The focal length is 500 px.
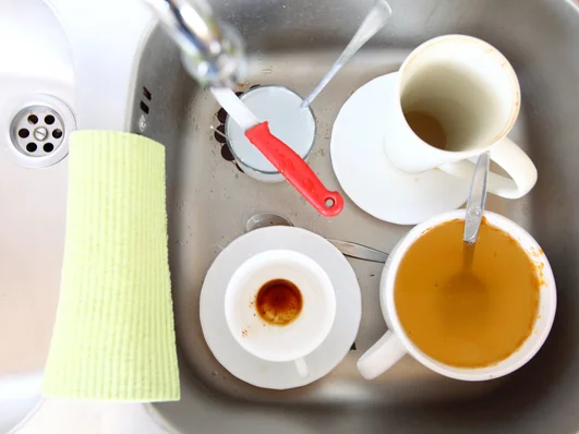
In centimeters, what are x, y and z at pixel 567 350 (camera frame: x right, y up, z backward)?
(27, -13, -50)

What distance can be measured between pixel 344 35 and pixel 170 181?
253 mm

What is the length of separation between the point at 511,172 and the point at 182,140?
0.34 metres

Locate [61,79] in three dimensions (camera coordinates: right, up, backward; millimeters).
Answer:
(-272, 164, -596)

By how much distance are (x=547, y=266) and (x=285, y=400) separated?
0.29 meters

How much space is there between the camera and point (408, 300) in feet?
1.50

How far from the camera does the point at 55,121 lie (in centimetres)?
59

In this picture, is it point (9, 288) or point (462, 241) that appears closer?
point (462, 241)

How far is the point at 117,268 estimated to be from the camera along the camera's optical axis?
0.42 m

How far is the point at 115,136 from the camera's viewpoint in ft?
1.41

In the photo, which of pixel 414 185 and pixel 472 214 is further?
pixel 414 185

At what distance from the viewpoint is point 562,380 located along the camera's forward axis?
1.61 feet

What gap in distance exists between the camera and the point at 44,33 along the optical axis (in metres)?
0.57

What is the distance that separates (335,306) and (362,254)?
8 centimetres

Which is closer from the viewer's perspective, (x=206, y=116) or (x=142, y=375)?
(x=142, y=375)

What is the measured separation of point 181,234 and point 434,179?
282 mm

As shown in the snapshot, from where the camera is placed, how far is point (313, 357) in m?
0.51

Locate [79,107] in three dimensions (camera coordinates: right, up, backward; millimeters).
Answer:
(-199, 104, -473)

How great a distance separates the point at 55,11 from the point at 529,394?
23.8 inches

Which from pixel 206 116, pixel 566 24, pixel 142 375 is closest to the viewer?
pixel 142 375

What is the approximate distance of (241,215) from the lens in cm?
56

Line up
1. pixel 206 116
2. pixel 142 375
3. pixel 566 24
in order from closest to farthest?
pixel 142 375 < pixel 566 24 < pixel 206 116

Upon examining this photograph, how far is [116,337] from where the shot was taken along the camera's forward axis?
0.41 m
